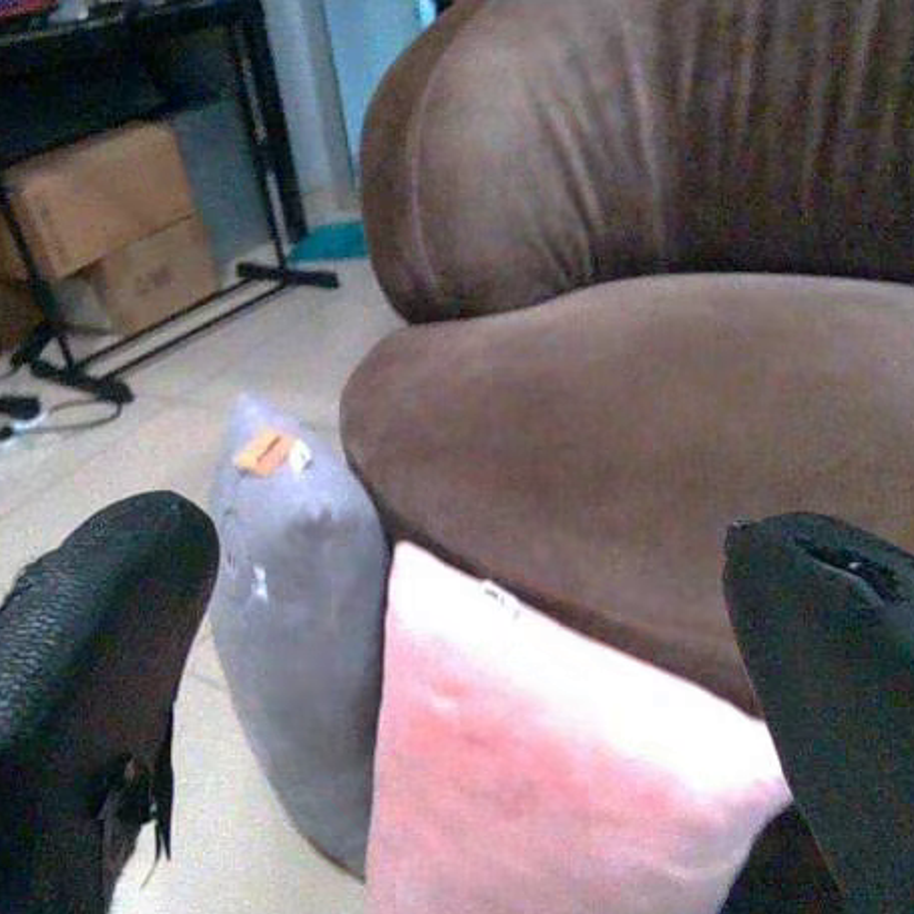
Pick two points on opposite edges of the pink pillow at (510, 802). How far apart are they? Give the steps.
Physical size ≈ 23.3 cm
Endpoints: (378, 737), (720, 907)
Apparent size = √((720 - 378)² + (907 - 737)²) = 382 px
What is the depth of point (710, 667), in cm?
48.6
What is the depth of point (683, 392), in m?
0.606
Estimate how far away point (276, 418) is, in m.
0.714
